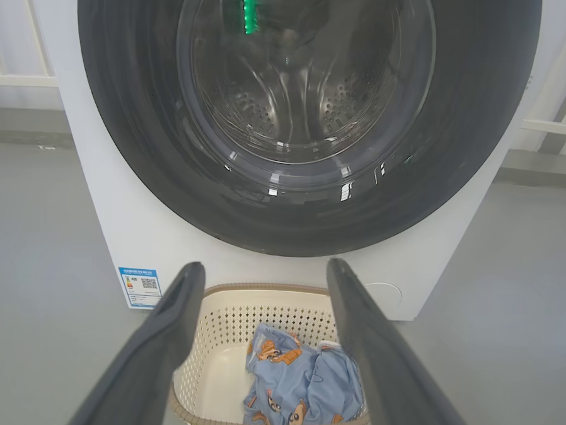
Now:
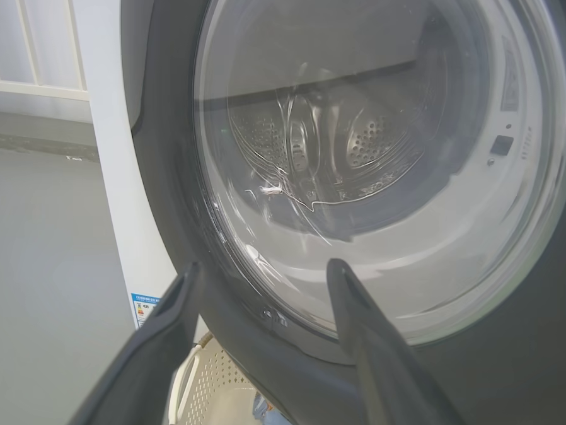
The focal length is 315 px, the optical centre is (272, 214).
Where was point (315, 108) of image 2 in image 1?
[282, 73]
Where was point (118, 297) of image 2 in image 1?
[106, 277]
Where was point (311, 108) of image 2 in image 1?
[278, 74]
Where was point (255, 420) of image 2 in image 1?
[248, 374]
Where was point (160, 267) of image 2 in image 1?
[144, 241]
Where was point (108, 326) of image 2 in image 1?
[100, 305]
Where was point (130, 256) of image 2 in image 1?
[114, 233]
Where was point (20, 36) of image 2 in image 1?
out of view
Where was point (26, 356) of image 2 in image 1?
[22, 339]
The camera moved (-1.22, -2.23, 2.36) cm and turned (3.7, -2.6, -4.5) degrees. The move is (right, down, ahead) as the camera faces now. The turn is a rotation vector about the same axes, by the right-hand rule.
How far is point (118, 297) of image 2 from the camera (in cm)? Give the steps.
Match in image 1: (106, 277)
Lens distortion: small
Without the rotation = (106, 277) rotated by (-3.7, 2.6, 4.5) degrees = (117, 284)
Disparity in y = 284 - 297 = -13 px
Pixels from centre = 284 - 214 = 70 px
Depth = (focal length × move down - pixels from centre × move ahead) / disparity = (315 × (-2.23) - 70 × 2.36) / (-13) = (-702.45 - 165.2) / (-13) = -867.65 / (-13) = 66.7 cm
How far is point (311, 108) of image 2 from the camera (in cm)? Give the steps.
Match in image 1: (278, 74)
Lens distortion: small
Without the rotation = (278, 74) rotated by (-3.7, 2.6, 4.5) degrees = (302, 99)
Disparity in x = 302 - 311 = -9 px, too small to triangulate
Depth ≈ 37.8 cm
